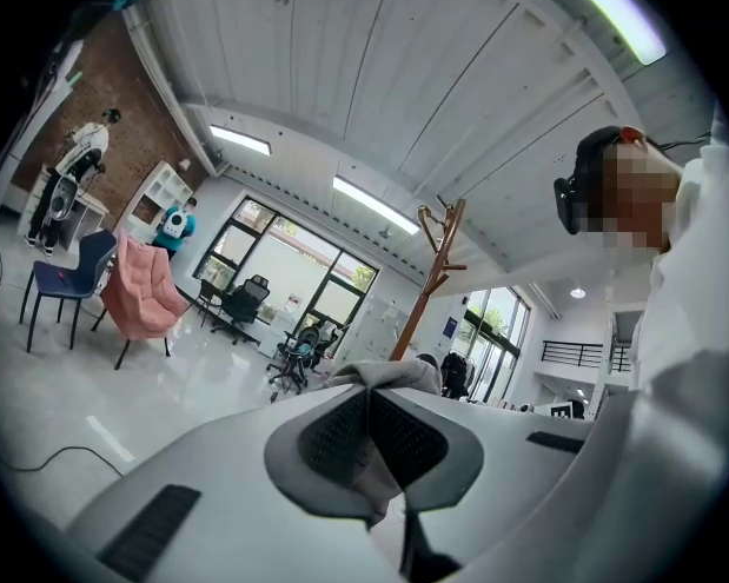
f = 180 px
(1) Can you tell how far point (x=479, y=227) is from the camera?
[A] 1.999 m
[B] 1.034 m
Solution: A
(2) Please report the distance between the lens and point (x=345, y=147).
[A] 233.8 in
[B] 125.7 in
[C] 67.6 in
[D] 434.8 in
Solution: C
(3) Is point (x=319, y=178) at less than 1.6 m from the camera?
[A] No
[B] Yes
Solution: A
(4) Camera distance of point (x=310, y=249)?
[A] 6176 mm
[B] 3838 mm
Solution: B
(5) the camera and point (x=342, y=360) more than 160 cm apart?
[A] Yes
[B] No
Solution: A
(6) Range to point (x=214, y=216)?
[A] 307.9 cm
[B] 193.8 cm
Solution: A
